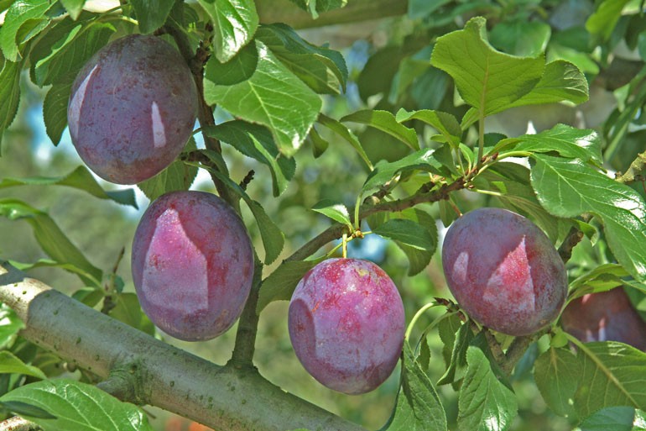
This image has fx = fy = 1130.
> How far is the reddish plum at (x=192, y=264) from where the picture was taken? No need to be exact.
42 centimetres
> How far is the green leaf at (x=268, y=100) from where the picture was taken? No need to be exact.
39 centimetres
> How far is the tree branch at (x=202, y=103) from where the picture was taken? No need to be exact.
45 centimetres
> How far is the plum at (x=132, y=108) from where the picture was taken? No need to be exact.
41 centimetres
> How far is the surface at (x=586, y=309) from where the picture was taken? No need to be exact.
59 centimetres
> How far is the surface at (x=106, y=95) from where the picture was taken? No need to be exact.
41 centimetres
